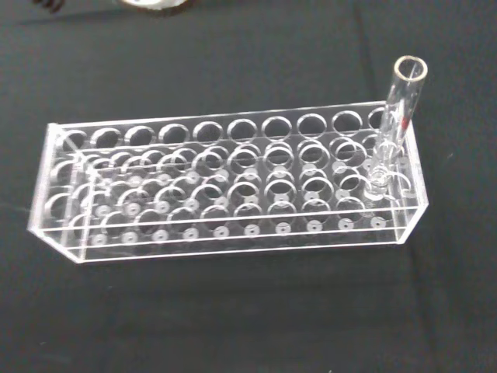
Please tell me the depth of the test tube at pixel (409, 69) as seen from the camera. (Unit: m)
Around 0.252m.

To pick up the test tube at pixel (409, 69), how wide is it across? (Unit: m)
My estimate is 0.017m.

